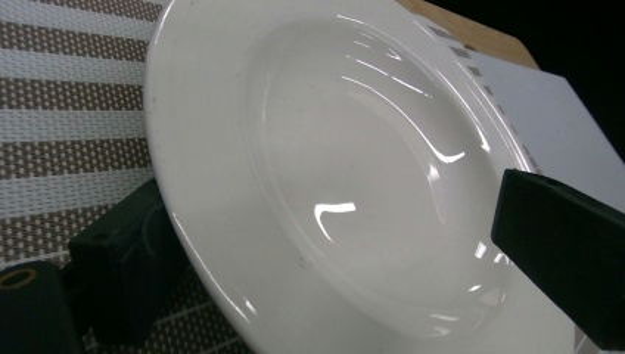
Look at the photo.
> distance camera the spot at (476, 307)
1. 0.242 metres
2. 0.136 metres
2. 0.136 metres
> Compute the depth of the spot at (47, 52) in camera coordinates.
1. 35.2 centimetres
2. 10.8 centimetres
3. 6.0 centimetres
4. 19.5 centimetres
2. 10.8 centimetres
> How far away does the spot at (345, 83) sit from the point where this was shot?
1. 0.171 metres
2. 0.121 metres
1. 0.171 metres
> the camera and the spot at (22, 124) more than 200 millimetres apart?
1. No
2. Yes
1. No
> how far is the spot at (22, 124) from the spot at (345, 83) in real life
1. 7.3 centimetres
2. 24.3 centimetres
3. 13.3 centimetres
3. 13.3 centimetres
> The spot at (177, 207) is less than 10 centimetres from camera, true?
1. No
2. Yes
2. Yes
